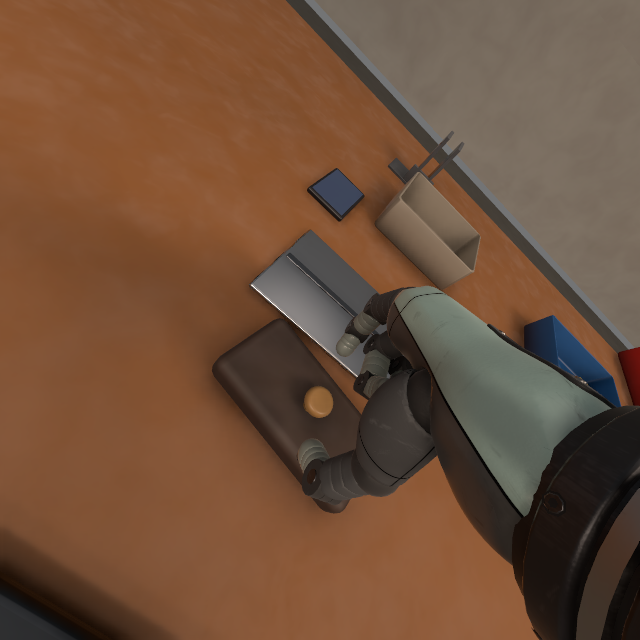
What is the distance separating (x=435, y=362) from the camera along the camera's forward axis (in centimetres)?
9.1

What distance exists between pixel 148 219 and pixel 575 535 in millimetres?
295

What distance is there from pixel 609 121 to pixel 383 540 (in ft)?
15.706

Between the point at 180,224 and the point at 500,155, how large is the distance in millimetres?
4658

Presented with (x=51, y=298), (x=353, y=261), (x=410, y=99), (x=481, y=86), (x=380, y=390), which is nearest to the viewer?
(x=380, y=390)

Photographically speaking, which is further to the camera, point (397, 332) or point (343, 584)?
point (343, 584)

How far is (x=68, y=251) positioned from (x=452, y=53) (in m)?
4.635

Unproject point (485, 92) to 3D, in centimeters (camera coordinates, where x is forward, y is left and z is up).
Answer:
(333.4, -196.3, 269.9)

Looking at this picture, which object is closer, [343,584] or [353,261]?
[343,584]

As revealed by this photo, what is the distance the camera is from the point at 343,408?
226mm

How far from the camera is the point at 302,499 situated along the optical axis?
0.683 ft

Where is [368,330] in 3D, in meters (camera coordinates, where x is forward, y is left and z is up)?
(0.193, -0.033, -0.007)

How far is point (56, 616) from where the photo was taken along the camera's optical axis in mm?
125

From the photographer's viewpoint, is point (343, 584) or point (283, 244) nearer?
point (343, 584)

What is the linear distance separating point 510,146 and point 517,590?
4.640 m

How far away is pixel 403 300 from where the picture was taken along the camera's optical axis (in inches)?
5.07

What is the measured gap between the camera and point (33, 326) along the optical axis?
17.2 centimetres

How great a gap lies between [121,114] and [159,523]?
0.347 m

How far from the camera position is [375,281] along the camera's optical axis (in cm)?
36.2

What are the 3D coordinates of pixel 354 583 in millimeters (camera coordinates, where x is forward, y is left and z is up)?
(202, -25, -190)

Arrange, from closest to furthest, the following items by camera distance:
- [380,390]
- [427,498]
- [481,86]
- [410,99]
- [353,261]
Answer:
1. [380,390]
2. [427,498]
3. [353,261]
4. [481,86]
5. [410,99]

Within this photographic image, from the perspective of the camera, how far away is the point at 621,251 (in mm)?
3702

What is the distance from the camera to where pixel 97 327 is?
0.188 m
